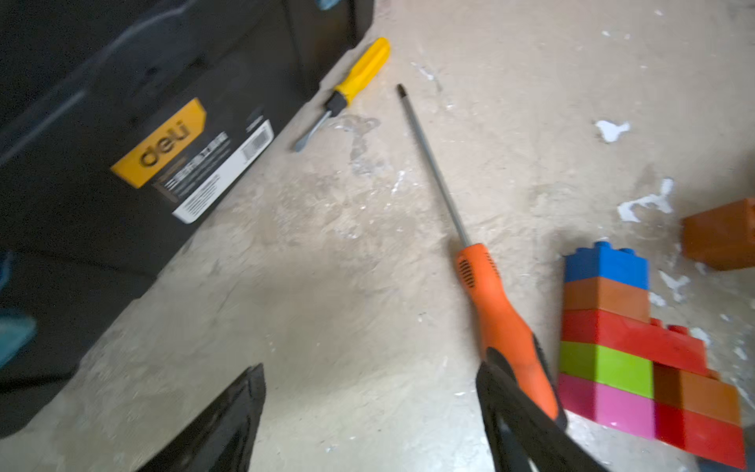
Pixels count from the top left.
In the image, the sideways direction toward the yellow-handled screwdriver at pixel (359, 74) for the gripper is left.
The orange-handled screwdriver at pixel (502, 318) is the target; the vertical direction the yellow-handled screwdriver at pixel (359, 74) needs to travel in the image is down.
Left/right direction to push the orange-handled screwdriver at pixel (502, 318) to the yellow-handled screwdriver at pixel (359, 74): left.
